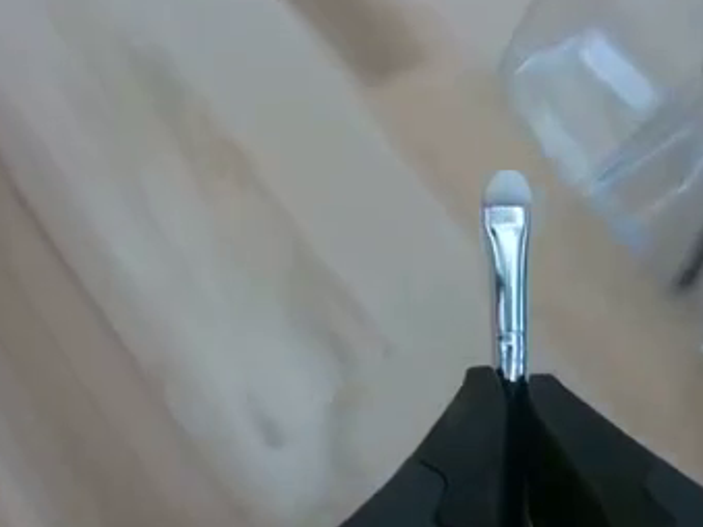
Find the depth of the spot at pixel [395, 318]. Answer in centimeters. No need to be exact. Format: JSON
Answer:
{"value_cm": 19}
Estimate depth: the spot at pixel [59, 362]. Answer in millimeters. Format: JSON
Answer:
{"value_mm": 164}
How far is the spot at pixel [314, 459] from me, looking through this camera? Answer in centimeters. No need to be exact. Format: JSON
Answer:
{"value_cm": 17}
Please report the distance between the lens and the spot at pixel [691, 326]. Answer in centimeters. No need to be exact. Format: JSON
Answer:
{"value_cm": 21}
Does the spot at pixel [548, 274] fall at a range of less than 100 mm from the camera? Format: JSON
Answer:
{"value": false}
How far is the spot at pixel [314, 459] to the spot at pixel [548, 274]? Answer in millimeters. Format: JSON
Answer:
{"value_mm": 91}
